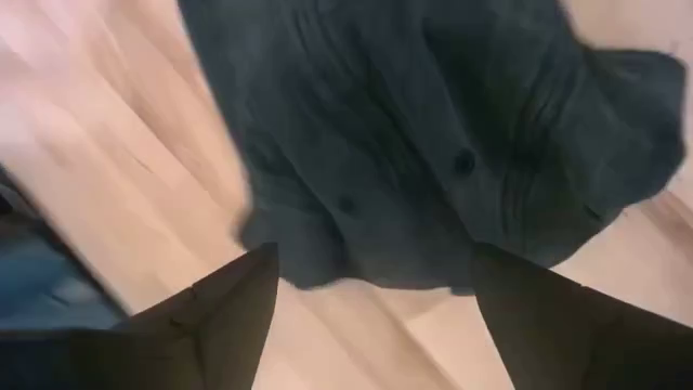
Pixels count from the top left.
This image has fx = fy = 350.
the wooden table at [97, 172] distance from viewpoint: 10.4 inches
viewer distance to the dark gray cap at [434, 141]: 6.4 inches
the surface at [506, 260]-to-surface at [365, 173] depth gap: 3.6 inches
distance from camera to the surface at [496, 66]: 5.8 inches
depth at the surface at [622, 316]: 2.4 inches
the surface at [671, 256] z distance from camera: 6.1 inches
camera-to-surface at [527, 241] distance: 6.5 inches
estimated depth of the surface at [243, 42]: 7.2 inches
